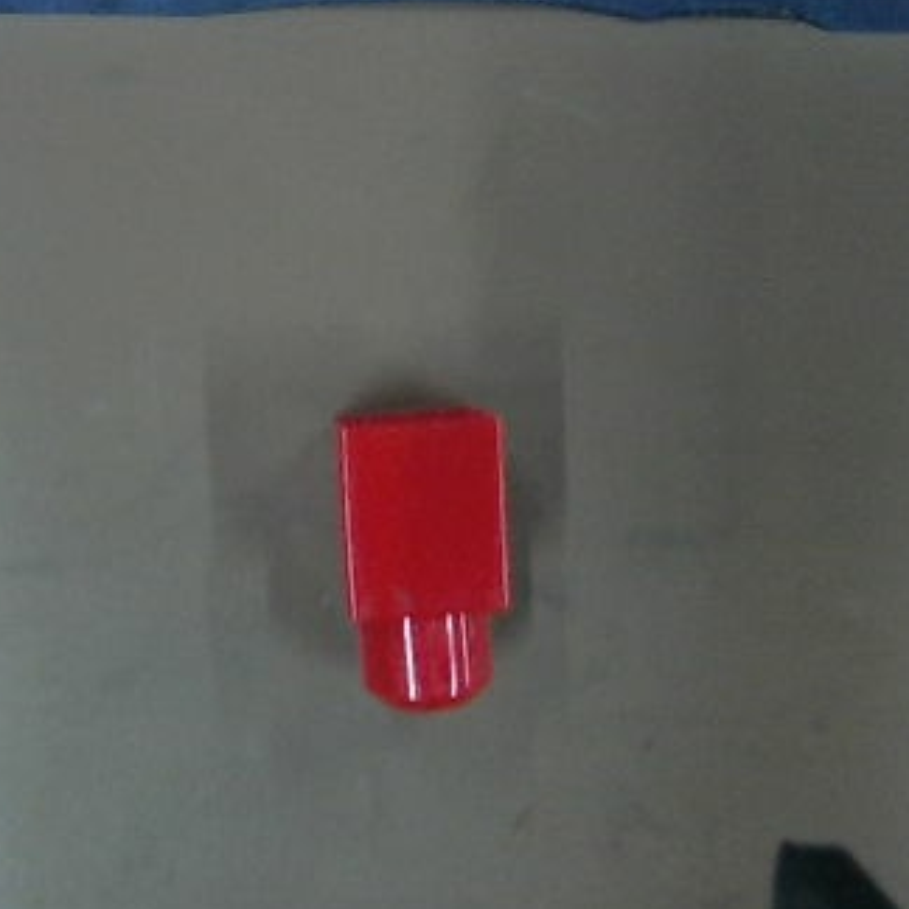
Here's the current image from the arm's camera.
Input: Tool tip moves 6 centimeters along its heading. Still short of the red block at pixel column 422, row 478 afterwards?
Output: yes
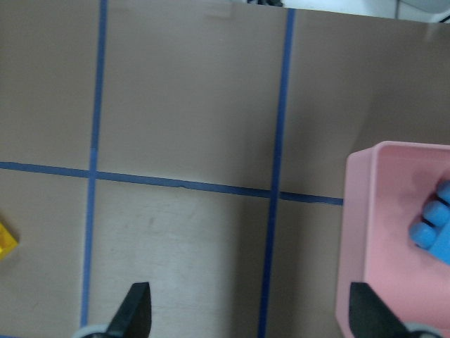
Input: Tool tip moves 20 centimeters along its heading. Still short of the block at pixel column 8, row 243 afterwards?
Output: yes
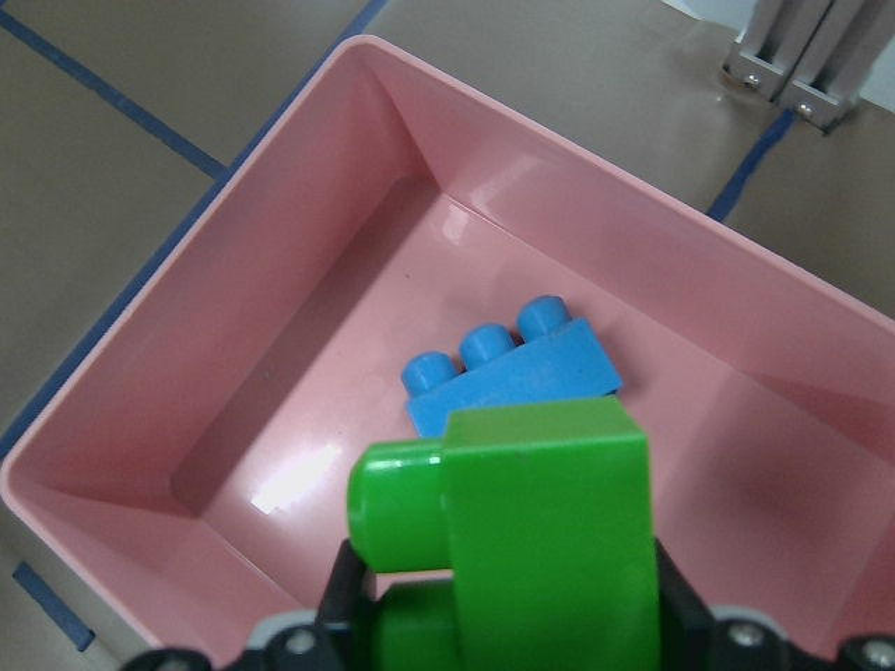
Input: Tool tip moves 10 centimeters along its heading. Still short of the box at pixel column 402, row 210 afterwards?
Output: yes
